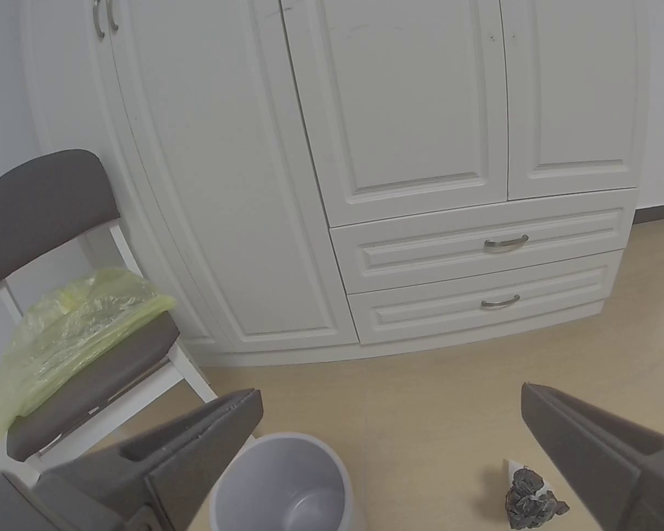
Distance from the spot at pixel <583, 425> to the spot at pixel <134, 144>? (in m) approximately 0.794 m
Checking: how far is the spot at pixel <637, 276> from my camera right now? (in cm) approximately 71.7 cm
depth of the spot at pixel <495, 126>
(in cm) approximately 45.2 cm
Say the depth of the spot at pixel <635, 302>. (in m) approximately 0.635 m
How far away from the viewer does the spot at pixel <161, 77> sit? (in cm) approximately 47.9 cm
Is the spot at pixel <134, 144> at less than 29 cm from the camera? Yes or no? no
